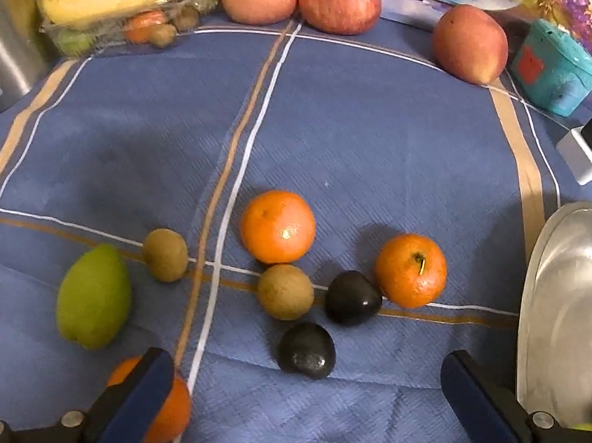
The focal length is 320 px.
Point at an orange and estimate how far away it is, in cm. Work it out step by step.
Position in the image: (277, 224)
Edge pixels: (240, 226), (315, 226)
Span in the image = 315 - 240 = 75 px
Physical span ~ 3.5 cm
Distance from the camera = focal length * physical span / span in the image = 320 * 3.5 / 75 = 14.9 cm
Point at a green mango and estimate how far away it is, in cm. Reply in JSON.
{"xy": [96, 292], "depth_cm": 12.2}
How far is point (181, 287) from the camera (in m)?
0.157
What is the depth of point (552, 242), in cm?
16.2
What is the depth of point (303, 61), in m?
0.226
